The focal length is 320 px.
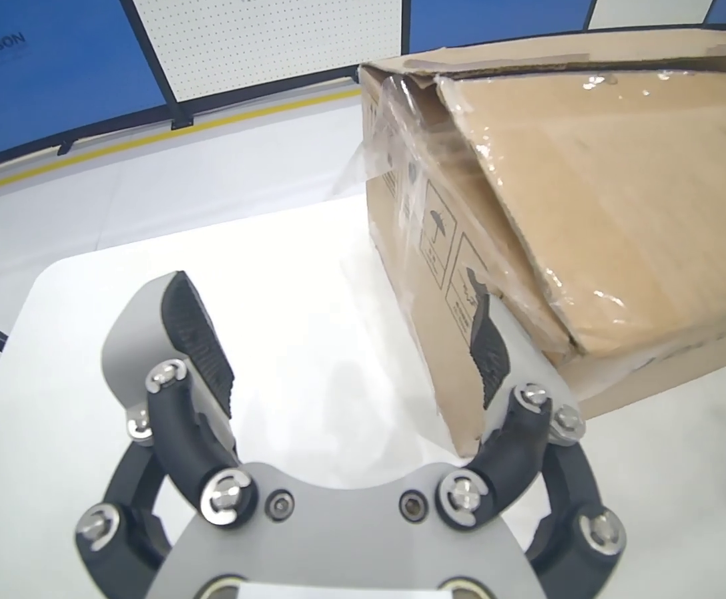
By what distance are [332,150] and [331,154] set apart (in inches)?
1.48

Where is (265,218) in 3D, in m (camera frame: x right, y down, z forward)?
(-0.115, -0.096, 0.367)

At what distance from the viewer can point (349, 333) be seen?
278mm

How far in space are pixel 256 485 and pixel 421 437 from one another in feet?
0.604

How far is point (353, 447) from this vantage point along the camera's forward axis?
22.8 centimetres

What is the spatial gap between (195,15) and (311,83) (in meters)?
0.731

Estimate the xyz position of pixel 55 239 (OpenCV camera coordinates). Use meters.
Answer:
(-1.370, -0.263, 1.285)

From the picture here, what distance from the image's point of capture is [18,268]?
1.193 m

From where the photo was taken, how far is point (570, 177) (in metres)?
0.114

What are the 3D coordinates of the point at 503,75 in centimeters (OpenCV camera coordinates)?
(6.4, -10.1, 13.7)

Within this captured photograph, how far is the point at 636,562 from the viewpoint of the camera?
0.183 metres

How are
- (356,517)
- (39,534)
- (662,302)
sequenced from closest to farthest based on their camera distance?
(356,517), (662,302), (39,534)

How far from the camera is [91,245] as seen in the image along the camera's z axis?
1253 mm

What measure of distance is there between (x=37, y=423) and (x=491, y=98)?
0.388 meters

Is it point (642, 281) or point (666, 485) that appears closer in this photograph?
point (642, 281)

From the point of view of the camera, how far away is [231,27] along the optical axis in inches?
61.86

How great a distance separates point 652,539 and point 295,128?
198.7cm

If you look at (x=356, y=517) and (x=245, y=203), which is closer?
(x=356, y=517)

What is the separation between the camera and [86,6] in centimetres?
127.4

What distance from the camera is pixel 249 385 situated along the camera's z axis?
255 millimetres

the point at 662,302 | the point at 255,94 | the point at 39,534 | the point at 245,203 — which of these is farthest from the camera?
the point at 255,94

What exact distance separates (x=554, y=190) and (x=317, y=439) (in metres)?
0.209

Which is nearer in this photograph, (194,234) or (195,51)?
(194,234)
